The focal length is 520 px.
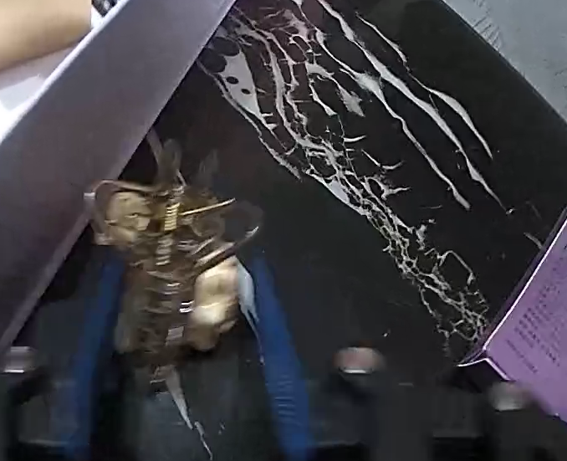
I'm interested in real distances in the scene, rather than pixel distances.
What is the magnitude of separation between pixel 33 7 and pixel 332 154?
11.4 centimetres

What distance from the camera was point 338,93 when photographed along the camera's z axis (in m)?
0.193

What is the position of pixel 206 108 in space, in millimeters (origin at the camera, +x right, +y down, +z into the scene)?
(-27, -43, 175)

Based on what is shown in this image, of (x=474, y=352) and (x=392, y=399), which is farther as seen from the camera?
(x=474, y=352)

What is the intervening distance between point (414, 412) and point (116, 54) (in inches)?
4.08

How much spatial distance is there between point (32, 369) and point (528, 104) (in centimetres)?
22.9

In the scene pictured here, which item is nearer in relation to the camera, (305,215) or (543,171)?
(305,215)

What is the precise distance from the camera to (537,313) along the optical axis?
0.473ft

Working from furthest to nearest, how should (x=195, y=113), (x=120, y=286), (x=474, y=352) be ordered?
(x=195, y=113)
(x=474, y=352)
(x=120, y=286)

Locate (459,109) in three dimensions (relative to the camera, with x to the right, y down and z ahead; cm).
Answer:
(7.6, -4.8, 20.6)

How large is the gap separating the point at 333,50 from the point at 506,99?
0.086m

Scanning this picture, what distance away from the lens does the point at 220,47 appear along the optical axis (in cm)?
19.3

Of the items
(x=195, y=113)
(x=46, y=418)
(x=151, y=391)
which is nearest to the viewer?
(x=46, y=418)

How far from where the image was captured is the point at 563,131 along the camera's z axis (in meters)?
0.217

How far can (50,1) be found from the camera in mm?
145

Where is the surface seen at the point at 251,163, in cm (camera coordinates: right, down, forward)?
(-1.1, -2.2, 16.7)

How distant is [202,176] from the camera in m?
0.160

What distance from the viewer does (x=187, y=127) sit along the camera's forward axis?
0.555 feet

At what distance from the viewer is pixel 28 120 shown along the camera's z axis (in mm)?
90

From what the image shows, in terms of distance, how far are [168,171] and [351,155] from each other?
0.211 feet

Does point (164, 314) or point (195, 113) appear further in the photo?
point (195, 113)

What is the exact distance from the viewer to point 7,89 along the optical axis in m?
0.155

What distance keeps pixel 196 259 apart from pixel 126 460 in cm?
5.4
